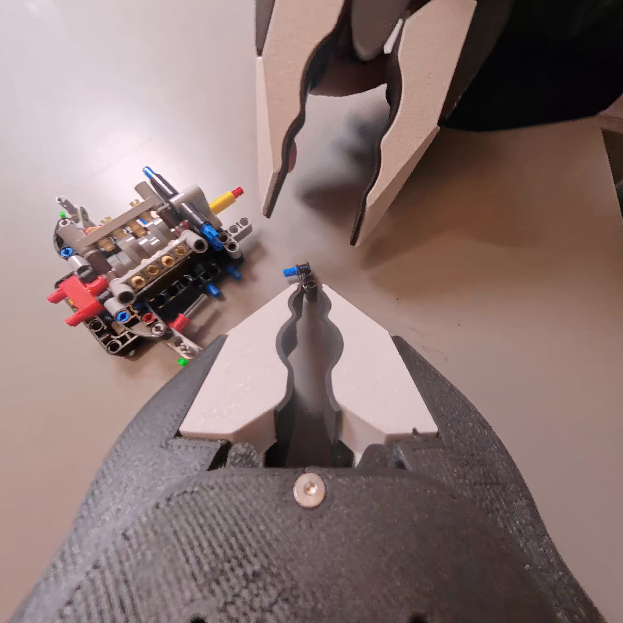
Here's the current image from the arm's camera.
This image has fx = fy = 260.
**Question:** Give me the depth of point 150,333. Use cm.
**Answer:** 12.6

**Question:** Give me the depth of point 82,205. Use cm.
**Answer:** 17.0

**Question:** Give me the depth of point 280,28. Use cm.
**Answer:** 10.6

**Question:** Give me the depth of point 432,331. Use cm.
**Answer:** 15.8

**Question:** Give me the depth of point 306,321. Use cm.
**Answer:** 15.6

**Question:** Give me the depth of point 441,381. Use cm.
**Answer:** 7.8

